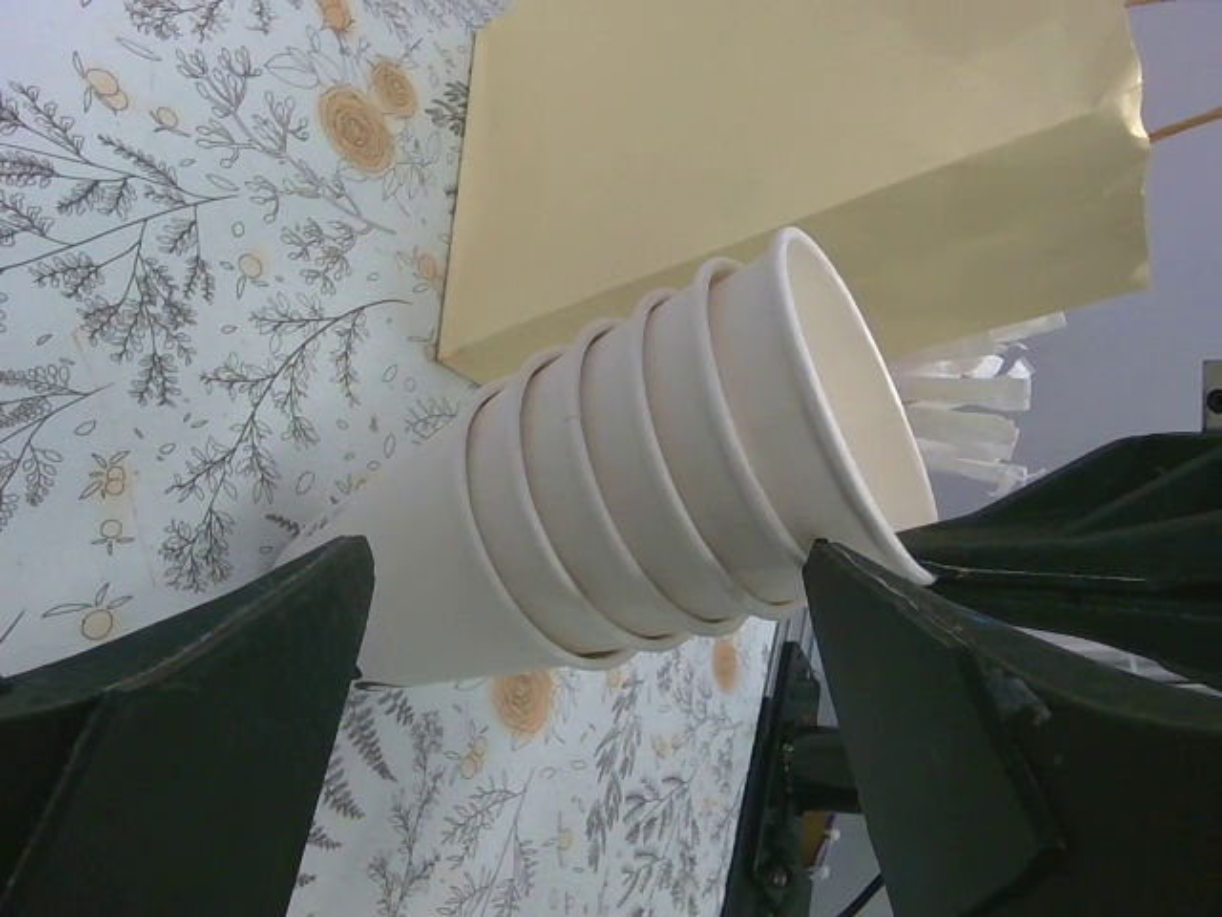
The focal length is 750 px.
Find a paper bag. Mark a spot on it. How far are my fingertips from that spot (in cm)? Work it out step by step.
Where the fingertips would meet: pixel (589, 556), depth: about 14.9 cm
Paper bag: pixel (957, 144), depth: about 22.4 cm
Ahead = object depth - fingertip depth = 22.4 - 14.9 = 7.5 cm
Right of the fingertips: about 11.0 cm
Down from the fingertips: about -11.5 cm
Straight-line distance = sqrt(ahead^2 + right^2 + down^2) = sqrt(7.5^2 + 11.0^2 + (-11.5)^2) = 17.6 cm
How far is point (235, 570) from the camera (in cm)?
24.9
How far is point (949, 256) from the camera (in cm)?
26.7
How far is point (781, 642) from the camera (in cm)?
63.1
